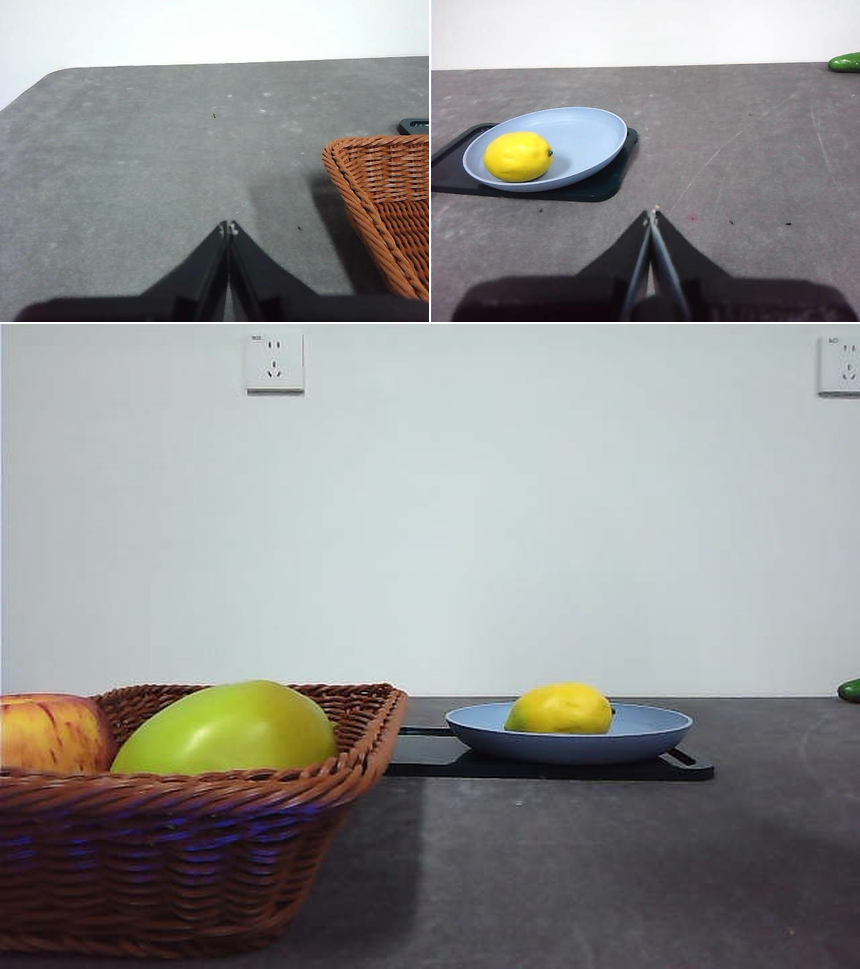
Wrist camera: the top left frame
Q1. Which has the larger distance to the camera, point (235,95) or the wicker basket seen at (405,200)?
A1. point (235,95)

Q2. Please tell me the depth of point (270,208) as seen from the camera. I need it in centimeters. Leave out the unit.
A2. 32

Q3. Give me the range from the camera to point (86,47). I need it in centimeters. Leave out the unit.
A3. 71

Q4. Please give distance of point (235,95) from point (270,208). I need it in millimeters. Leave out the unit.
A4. 306

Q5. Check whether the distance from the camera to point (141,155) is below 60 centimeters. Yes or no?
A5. yes

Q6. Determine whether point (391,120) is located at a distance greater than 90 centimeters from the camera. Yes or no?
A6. no

